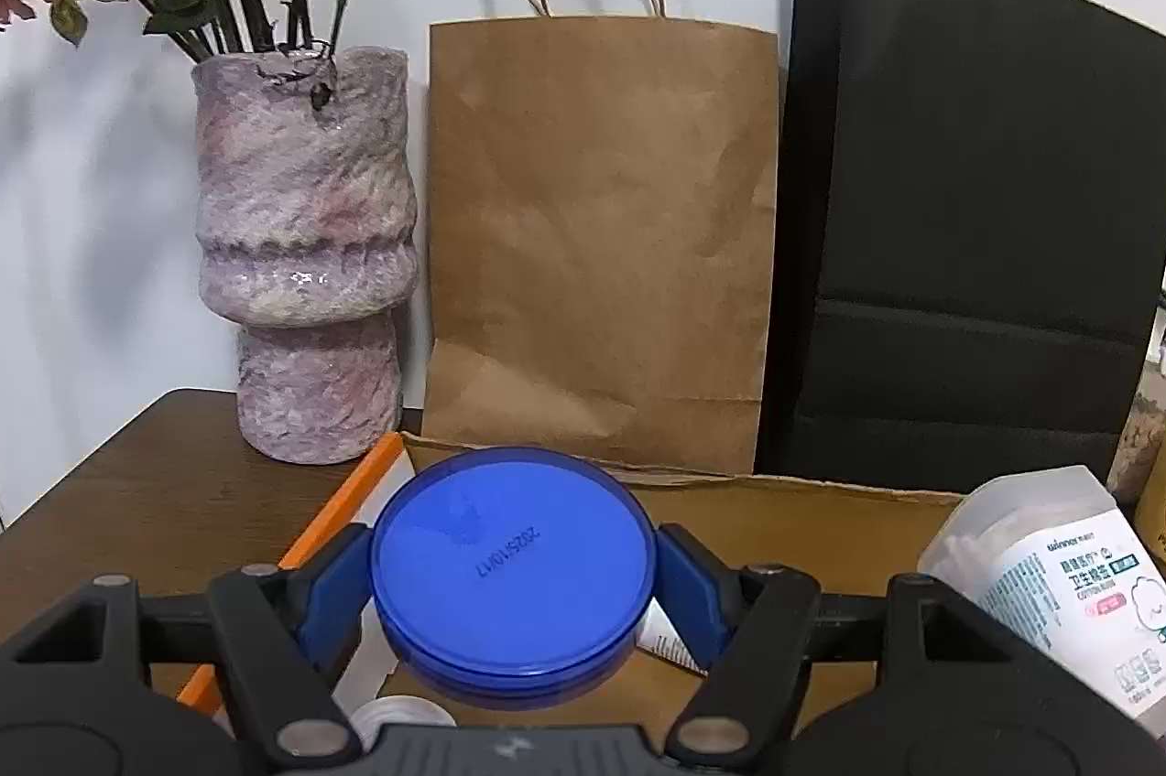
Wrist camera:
Should the camera pan right to bring the black paper bag at (979,145) to the centre of the shot?
=> Yes.
Which border of the frame, left or right, lies nearest the black paper bag at (979,145)?
=> Right.
